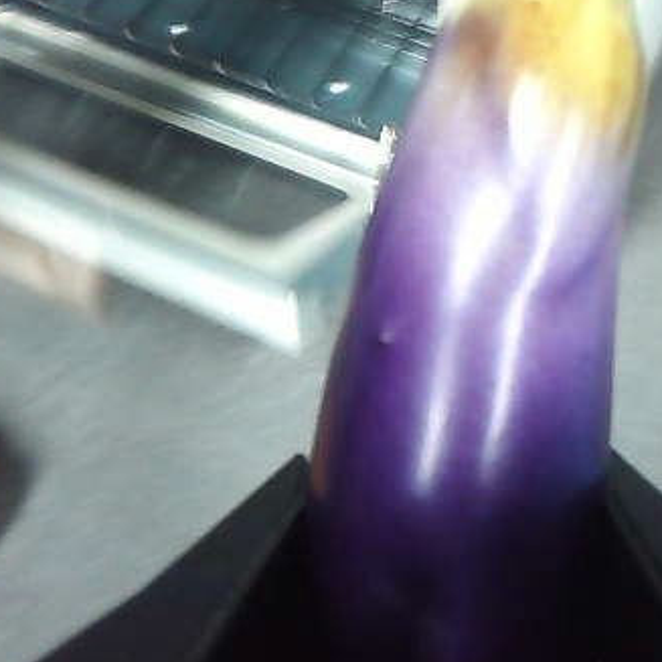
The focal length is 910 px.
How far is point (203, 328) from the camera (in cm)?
44.6
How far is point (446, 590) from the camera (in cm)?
8.7
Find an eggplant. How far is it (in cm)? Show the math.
Position in the image: (464, 416)
Opposite edges: (354, 284), (615, 307)
Apparent size = √((615 - 354)² + (307 - 284)²) = 262 px
True size ≈ 2.7 cm
Depth = focal length × true size / apparent size = 910 × 2.7 / 262 = 9.4 cm
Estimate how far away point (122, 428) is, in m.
0.418
